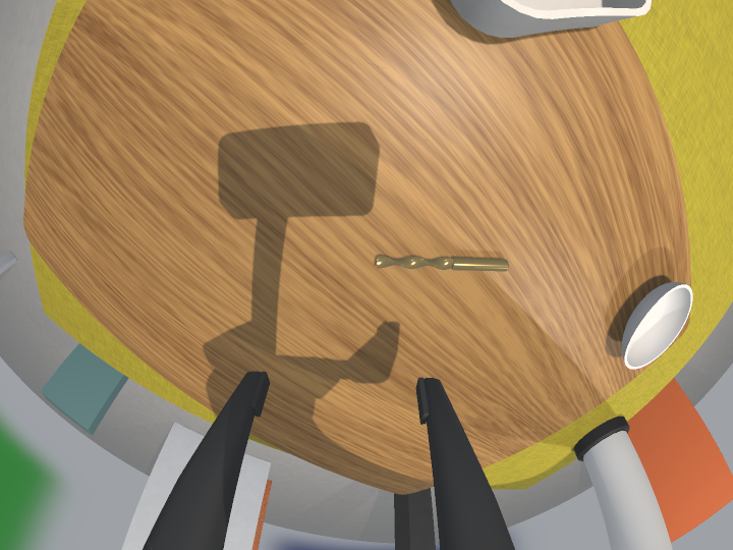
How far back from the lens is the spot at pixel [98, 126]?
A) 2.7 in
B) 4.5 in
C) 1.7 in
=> B) 4.5 in
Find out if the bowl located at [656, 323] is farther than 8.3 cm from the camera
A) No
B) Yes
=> B) Yes
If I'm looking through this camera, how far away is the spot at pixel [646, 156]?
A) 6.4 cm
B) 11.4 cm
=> B) 11.4 cm
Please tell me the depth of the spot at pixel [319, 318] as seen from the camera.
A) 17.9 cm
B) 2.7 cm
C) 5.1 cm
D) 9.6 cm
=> A) 17.9 cm
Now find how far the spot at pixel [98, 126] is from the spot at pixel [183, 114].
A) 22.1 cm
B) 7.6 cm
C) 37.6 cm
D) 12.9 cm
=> B) 7.6 cm
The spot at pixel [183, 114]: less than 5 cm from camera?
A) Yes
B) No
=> B) No
